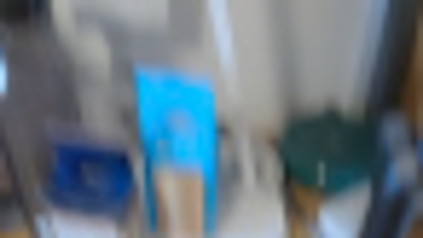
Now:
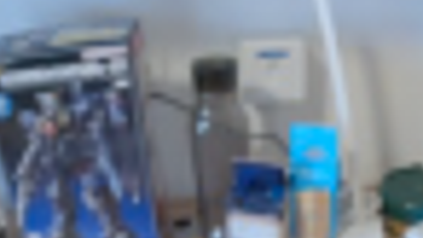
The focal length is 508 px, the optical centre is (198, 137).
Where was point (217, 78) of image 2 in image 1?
[17, 5]
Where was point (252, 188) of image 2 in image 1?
[77, 177]
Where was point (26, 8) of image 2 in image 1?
out of view
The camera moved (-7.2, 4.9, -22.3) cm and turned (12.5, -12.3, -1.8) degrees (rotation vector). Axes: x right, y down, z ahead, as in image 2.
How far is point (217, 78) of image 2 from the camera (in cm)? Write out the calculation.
Match in image 1: (17, 5)
Lens distortion: too large to triangulate
Depth by eye ≈ 57.8 cm
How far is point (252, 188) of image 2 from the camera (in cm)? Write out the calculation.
Match in image 1: (77, 177)
Lens distortion: small
Without the rotation = (77, 177) rotated by (-12.5, 12.3, 1.8) degrees = (183, 288)
Shift in y = 288 - 188 = 100 px
Pixels from centre = 288 - 137 = 151 px
Depth = (focal length * move down - pixels from centre * move ahead) / shift = (508 * 4.9 - 151 * (-22.3)) / 100 = (2489.2 - (-3367.3)) / 100 = 5856.5 / 100 = 58.6 cm
